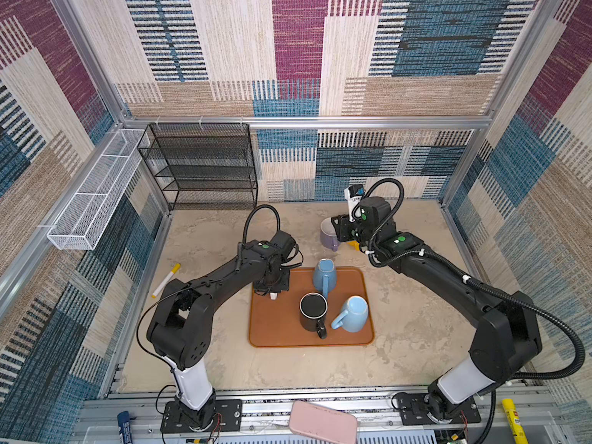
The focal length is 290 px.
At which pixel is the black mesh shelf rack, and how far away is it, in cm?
(170, 151), 106.7 cm
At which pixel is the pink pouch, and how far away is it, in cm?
(311, 420), 72.3 cm
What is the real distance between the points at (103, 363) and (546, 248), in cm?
127.9
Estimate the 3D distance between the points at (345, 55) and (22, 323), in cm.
101.2
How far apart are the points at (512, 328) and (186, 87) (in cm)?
99.9
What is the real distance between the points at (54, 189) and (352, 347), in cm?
88.1
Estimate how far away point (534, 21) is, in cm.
75.8
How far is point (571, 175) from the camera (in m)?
0.69
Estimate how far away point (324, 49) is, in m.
0.81
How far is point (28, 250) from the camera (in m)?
0.60
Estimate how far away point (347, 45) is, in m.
0.80
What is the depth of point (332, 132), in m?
1.03
